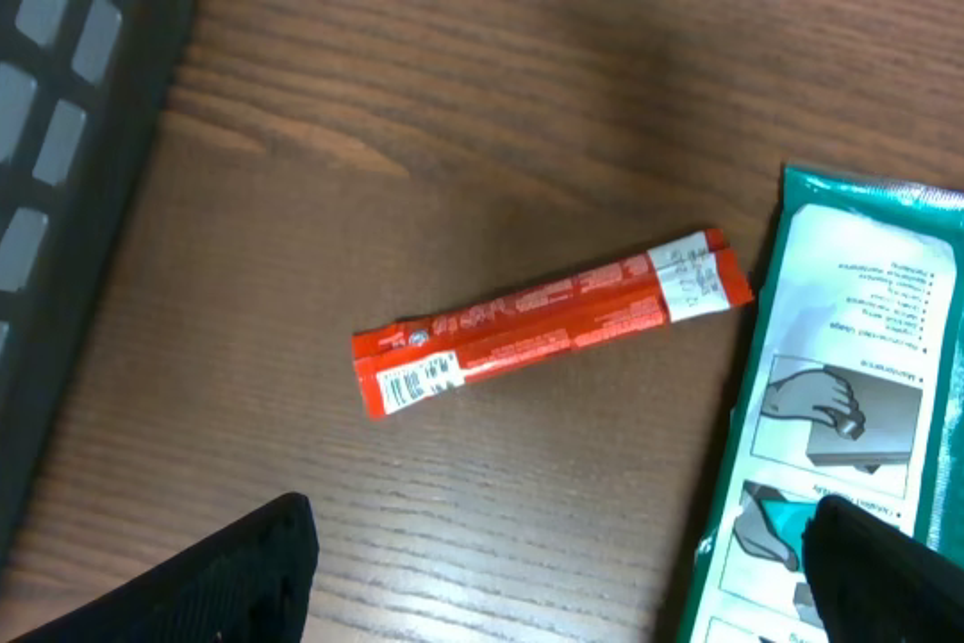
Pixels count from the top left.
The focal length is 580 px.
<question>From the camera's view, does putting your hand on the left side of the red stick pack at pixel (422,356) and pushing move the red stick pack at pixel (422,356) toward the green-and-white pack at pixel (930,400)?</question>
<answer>yes</answer>
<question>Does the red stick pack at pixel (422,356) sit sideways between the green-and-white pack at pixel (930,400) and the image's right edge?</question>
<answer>no</answer>
